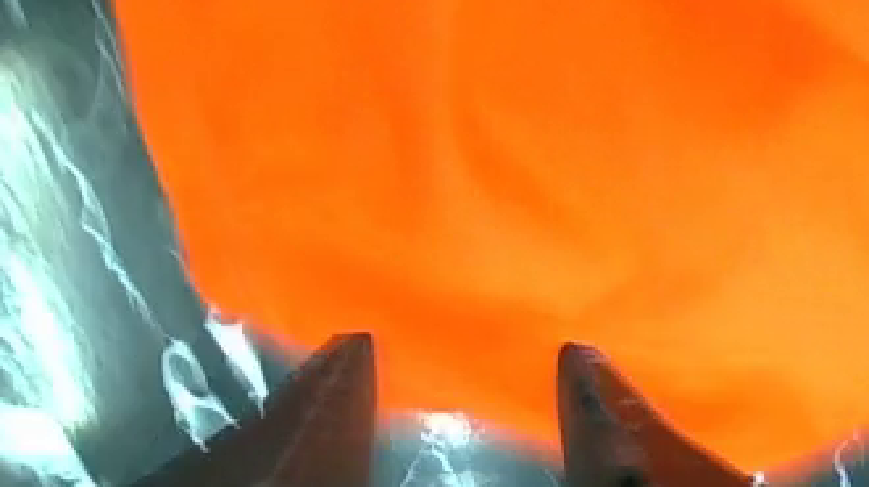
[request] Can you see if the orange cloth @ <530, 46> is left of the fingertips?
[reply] Nope.
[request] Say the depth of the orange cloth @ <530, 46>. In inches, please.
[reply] 10.3 inches.
